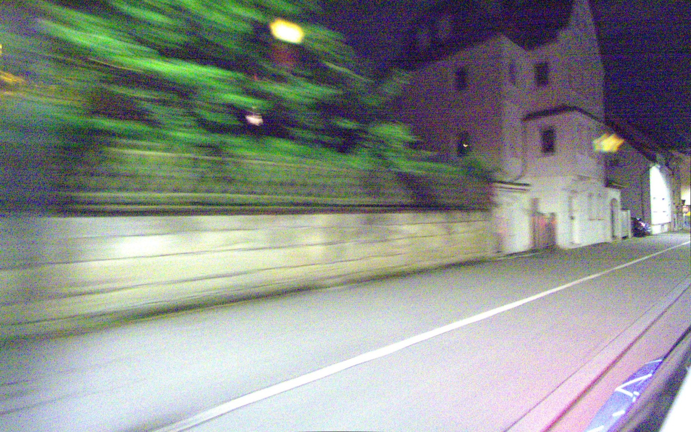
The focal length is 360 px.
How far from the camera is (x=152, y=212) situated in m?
4.94

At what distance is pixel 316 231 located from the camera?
6718 mm

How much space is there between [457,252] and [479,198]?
81.0 inches

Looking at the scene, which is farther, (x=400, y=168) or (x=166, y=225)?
(x=400, y=168)

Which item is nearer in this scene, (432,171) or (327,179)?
(327,179)

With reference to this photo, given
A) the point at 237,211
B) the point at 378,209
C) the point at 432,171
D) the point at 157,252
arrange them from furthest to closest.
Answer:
the point at 432,171
the point at 378,209
the point at 237,211
the point at 157,252

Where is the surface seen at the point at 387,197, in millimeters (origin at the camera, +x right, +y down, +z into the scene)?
(1102, -337, 8458)

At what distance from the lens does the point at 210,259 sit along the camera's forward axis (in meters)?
5.46

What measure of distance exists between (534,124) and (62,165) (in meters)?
16.8

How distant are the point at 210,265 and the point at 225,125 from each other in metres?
2.15

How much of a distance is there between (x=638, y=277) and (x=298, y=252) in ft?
25.2

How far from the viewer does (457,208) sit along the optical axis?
987 cm

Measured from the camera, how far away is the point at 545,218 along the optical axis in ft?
45.2

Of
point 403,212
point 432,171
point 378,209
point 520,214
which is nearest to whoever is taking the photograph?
point 378,209

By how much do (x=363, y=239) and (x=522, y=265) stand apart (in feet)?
16.8

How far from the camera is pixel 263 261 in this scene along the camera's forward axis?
601cm

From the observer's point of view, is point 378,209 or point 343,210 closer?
point 343,210

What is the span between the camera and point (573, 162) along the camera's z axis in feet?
47.9

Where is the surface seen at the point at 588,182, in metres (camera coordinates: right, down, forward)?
(11.41, -1.30, 16.44)

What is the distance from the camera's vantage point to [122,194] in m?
4.82

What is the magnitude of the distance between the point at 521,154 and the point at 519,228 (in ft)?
13.2

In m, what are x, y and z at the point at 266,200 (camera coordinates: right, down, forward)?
(-1.29, -0.19, 6.17)

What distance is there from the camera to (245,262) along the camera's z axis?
5790mm
